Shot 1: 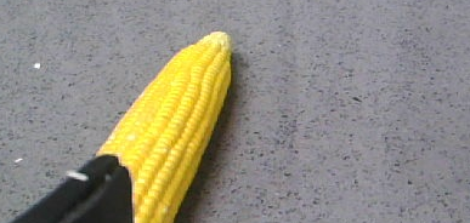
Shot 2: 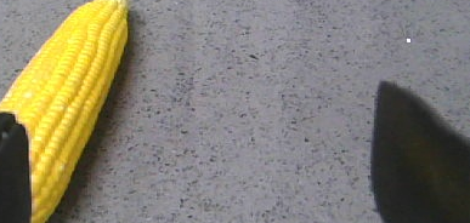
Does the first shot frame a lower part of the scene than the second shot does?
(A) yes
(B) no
(B) no
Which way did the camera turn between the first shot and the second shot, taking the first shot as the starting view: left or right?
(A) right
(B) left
(A) right
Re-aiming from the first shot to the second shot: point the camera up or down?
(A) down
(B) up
(A) down
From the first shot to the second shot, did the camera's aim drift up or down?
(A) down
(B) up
(A) down
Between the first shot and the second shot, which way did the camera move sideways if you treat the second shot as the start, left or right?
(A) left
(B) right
(A) left
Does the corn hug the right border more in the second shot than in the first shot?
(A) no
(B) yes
(A) no
